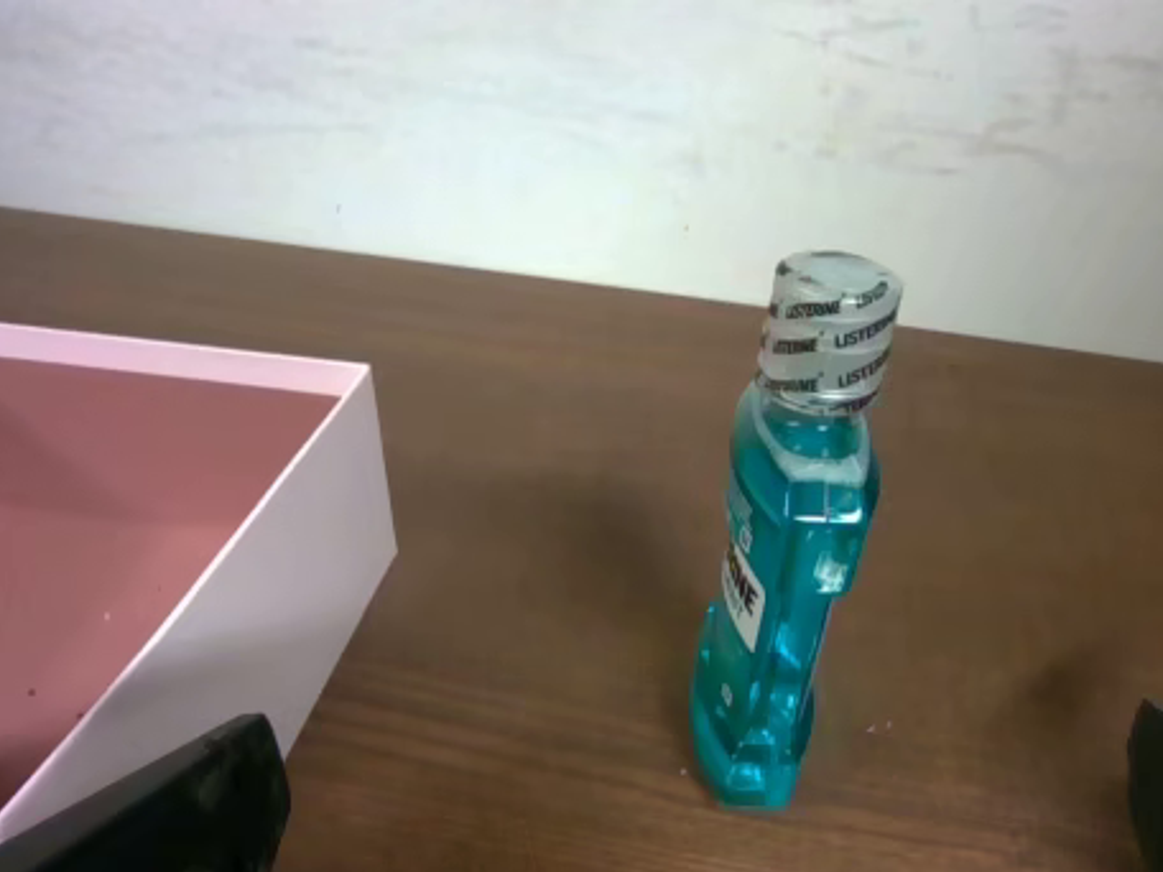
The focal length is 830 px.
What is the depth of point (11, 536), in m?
0.35
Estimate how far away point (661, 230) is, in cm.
60.6
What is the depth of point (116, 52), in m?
0.58
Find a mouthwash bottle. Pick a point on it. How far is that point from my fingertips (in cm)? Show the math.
Where the fingertips would meet: pixel (679, 760), depth ≈ 9.5 cm
Mouthwash bottle: pixel (804, 483), depth ≈ 20.3 cm
Forward = object depth - fingertip depth = 20.3 - 9.5 = 10.8 cm
Right of the fingertips ≈ 3.0 cm
Down from the fingertips ≈ -2.8 cm
Total distance = sqrt(forward^2 + right^2 + down^2) = sqrt(10.8^2 + 3.0^2 + (-2.8)^2) = 11.6 cm
